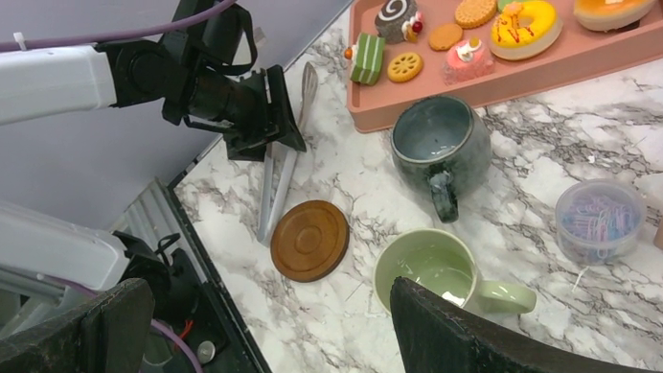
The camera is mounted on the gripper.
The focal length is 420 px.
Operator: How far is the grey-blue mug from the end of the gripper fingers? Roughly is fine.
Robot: 34 cm, roughly.
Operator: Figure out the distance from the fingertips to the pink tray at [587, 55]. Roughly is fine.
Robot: My estimate: 45 cm.
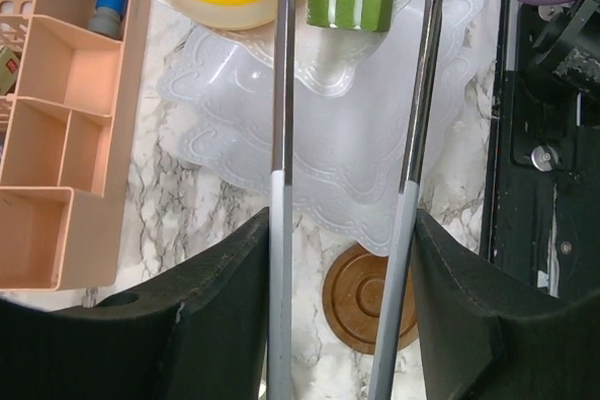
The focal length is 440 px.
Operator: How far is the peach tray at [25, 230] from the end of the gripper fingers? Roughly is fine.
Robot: 39 cm, roughly.
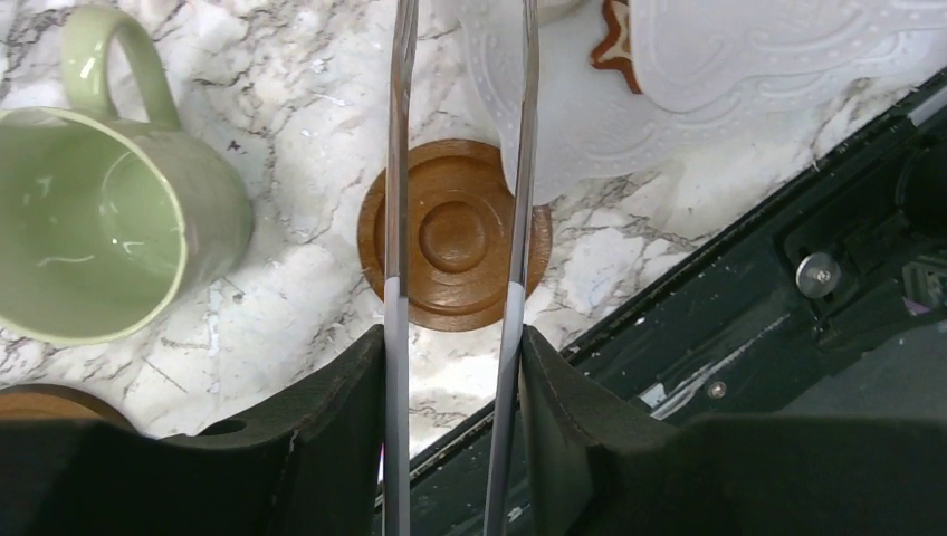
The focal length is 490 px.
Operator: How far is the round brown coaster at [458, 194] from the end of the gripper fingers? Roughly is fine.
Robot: 14 cm, roughly.
